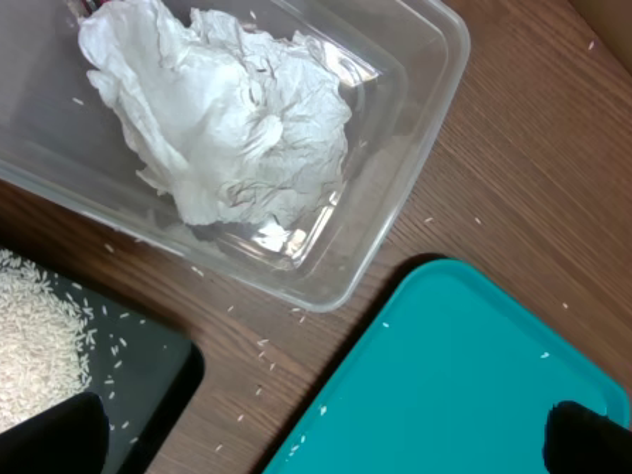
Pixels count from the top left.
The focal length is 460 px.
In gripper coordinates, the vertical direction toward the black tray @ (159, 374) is down.
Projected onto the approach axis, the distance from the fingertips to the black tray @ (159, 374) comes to 19.9 cm.
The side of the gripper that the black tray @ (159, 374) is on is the left.
